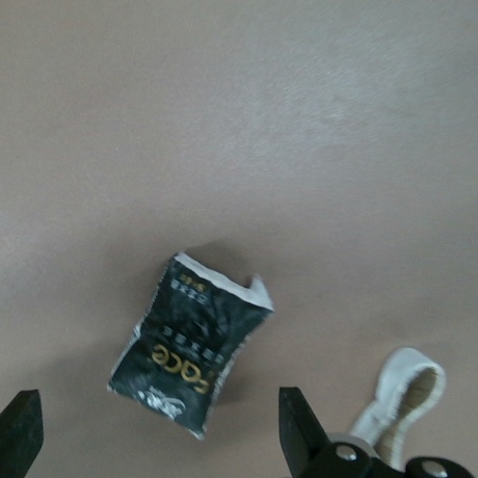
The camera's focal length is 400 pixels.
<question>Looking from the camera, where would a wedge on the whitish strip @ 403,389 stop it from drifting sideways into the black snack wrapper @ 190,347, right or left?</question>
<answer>left</answer>
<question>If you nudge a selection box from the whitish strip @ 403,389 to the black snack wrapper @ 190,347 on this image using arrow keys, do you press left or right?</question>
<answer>left</answer>
